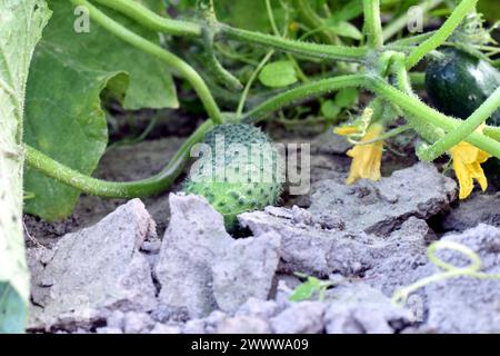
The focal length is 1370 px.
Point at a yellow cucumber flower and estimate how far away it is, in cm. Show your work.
Pixel: (367, 156)
Edges: (352, 183), (377, 125)
Apparent size = sqrt((377 - 352)^2 + (183 - 125)^2) = 63 px
Physical size ≈ 3.6 cm
Distance = focal length * physical size / apparent size = 1370 * 3.6 / 63 = 78.3 cm
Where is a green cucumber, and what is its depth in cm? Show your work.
Pixel: (237, 171)
Edges: (226, 227), (252, 126)
Apparent size = sqrt((252 - 226)^2 + (227 - 126)^2) = 104 px
Physical size ≈ 5.6 cm
Distance = focal length * physical size / apparent size = 1370 * 5.6 / 104 = 73.8 cm
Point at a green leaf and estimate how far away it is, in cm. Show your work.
Pixel: (278, 75)
Edges: (259, 78), (295, 71)
Apparent size = sqrt((295 - 259)^2 + (78 - 71)^2) = 37 px
Physical size ≈ 2.3 cm
Distance = focal length * physical size / apparent size = 1370 * 2.3 / 37 = 85.2 cm
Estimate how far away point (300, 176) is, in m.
0.83
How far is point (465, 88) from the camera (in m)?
0.81
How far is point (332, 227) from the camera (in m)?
0.71
